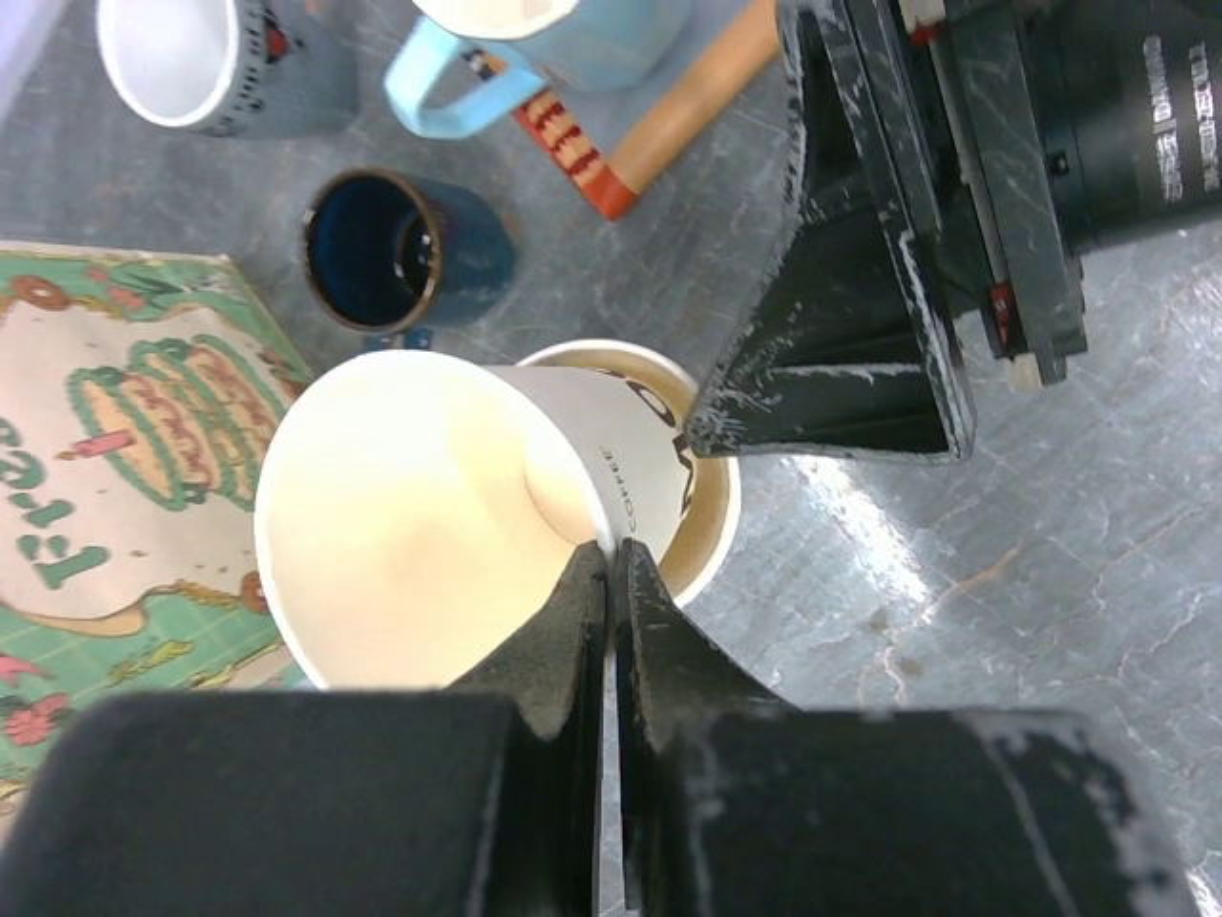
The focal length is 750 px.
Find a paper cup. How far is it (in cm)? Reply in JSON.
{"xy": [434, 486], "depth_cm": 20.1}
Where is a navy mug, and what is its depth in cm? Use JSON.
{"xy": [405, 253], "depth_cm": 35.2}
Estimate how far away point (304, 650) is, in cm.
16.5
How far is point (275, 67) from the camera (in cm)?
29.9
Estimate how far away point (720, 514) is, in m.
0.235
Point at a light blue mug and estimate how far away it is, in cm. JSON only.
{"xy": [592, 46], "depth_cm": 24.3}
